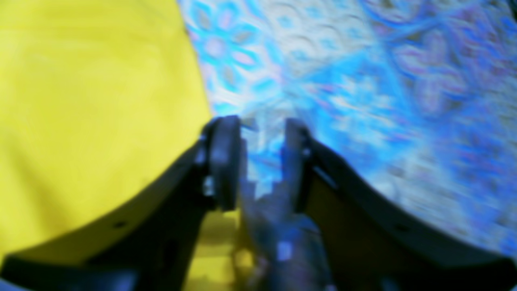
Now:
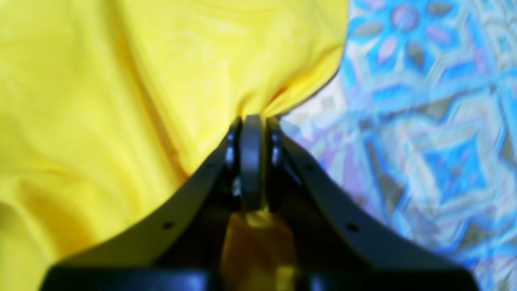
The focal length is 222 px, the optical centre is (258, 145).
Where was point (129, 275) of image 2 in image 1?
on the gripper
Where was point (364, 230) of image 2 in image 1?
on the gripper
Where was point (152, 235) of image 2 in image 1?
on the gripper
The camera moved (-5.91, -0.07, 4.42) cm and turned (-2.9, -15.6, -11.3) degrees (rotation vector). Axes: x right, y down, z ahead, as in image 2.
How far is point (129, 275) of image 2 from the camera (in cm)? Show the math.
In image 1: it moves with the camera, so can't triangulate
Depth by eye ≈ 3.8 cm
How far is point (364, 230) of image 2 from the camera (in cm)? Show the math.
In image 1: it moves with the camera, so can't triangulate
Depth by eye ≈ 5.5 cm
